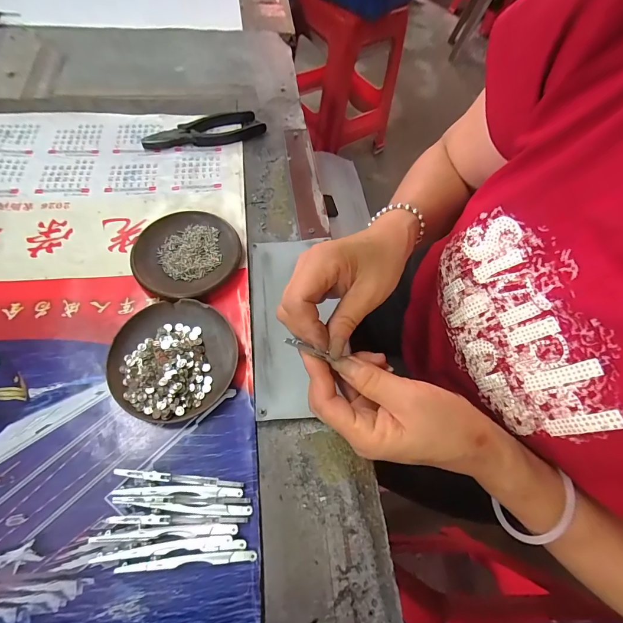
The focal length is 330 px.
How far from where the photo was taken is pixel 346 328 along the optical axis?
0.240 metres

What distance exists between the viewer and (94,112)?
1.541 feet

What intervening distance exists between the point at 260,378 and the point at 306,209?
225mm

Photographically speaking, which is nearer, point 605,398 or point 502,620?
point 605,398

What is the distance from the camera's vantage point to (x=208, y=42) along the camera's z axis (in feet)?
1.916

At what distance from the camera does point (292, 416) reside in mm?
297

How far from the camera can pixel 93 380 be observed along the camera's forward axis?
0.296 meters

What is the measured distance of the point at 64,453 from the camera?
26.7cm

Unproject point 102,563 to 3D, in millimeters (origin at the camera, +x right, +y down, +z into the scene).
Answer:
(-154, 185, 235)

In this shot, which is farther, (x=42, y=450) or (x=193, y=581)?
(x=42, y=450)

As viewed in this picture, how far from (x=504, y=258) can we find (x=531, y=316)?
0.148 ft

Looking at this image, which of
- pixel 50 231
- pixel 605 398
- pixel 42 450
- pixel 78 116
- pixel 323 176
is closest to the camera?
pixel 605 398

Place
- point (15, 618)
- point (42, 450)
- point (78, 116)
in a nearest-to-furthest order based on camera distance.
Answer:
1. point (15, 618)
2. point (42, 450)
3. point (78, 116)

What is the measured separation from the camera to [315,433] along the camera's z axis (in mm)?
299

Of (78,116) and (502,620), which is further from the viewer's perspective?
(78,116)

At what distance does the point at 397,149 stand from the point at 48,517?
170.8cm

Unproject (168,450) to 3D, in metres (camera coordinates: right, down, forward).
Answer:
(-0.123, 0.119, 0.277)

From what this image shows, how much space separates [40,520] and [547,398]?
37.8 cm

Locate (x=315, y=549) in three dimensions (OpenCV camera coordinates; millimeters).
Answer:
(2, 186, 259)

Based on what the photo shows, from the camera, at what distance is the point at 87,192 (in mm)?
400

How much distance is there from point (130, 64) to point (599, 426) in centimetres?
73.8

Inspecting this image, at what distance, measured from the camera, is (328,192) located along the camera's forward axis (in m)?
1.223

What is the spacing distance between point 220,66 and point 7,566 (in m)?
0.686
